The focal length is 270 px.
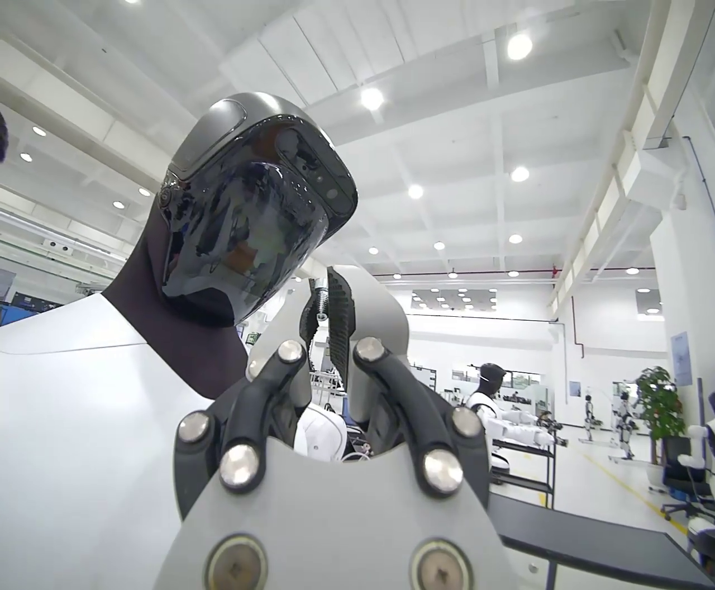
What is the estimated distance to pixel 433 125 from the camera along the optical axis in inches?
150.34

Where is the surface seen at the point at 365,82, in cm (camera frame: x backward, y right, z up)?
(-344.5, 25.7, 265.2)

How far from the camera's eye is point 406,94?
3602 millimetres

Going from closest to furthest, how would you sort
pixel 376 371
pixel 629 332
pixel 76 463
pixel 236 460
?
pixel 236 460 < pixel 376 371 < pixel 76 463 < pixel 629 332

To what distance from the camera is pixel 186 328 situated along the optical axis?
0.829 feet

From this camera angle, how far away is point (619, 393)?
498.0 centimetres

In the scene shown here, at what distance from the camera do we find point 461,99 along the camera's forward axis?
11.272ft

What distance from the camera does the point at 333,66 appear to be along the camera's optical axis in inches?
128.80

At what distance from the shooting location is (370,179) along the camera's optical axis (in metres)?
4.954

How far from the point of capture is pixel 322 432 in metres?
0.368

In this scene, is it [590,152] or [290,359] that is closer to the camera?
[290,359]

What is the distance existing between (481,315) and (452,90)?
567.9 centimetres

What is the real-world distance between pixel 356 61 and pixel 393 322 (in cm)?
413.7

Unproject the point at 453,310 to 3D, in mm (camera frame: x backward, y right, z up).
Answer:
(-7715, 3092, -741)

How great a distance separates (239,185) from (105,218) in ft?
24.432

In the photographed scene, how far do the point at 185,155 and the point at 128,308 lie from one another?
0.149 m

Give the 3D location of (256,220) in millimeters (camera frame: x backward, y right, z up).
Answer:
(-256, -85, 60)

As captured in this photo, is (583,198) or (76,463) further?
(583,198)

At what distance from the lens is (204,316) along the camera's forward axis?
0.271 meters

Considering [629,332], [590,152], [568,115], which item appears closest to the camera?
[568,115]

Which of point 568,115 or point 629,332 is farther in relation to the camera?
point 629,332

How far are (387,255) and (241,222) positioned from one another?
7.341 metres

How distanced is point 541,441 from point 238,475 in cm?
217.6
